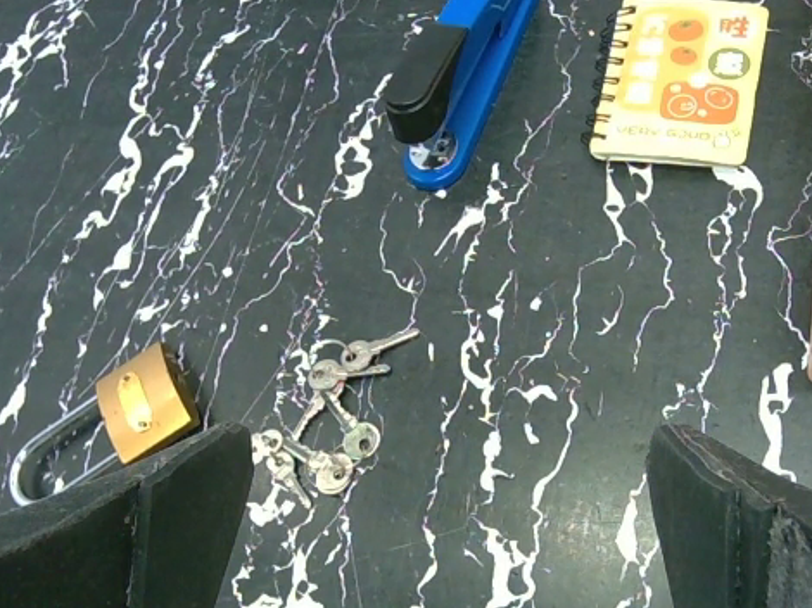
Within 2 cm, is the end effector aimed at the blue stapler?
no
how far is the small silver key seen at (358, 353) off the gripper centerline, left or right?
left by 5.6 cm
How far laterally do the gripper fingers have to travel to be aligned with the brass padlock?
left by 17.4 cm
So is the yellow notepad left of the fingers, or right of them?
right
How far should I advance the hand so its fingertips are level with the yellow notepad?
26.3 cm
